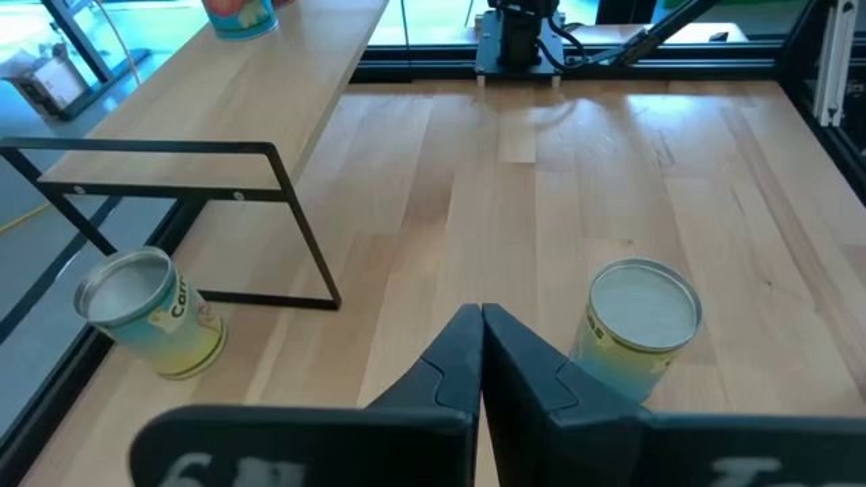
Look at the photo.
**What sign is the black frame rail seen at (x=187, y=194)'s horizontal offset from centre if rightward counts as positive, positive or negative?**
negative

**If this photo were flipped upside down, would the black frame rail seen at (x=187, y=194) appear below the blue-labelled can seen at (x=642, y=317)?**
yes

**The arm must reach the black frame rail seen at (x=187, y=194), starting from the blue-labelled can seen at (x=642, y=317); which direction across the image is that, right or left?**
left

**If I crop the image to keep only what lies left of the gripper, will the blue-labelled can seen at (x=642, y=317) still be in the crop?**
no

